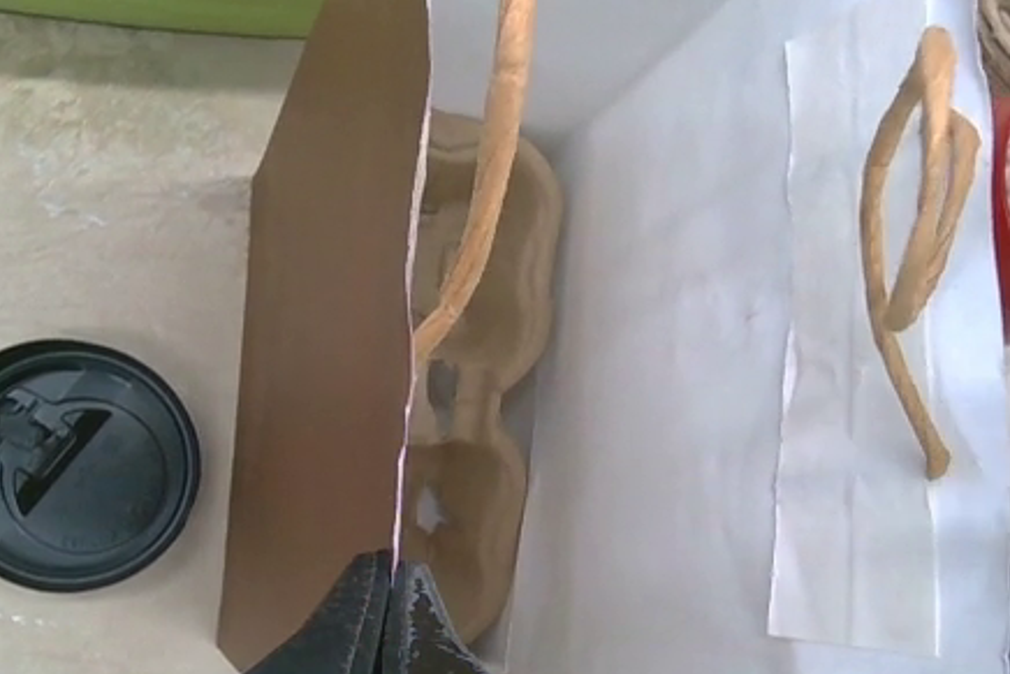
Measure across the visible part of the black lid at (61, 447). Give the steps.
Actual size ≈ 9.3 cm
Edges: (61, 341), (61, 589)
Size in the image = 589 − 341 = 248 px
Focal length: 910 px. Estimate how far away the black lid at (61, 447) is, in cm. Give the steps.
Distance from the camera = focal length × actual size / size in the image = 910 × 9.3 / 248 = 34.1 cm
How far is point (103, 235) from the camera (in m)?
0.381
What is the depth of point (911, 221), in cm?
19.5
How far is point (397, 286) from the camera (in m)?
0.147
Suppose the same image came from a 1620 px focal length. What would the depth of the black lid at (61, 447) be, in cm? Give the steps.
Distance from the camera = focal length × actual size / size in the image = 1620 × 9.3 / 248 = 60.8 cm
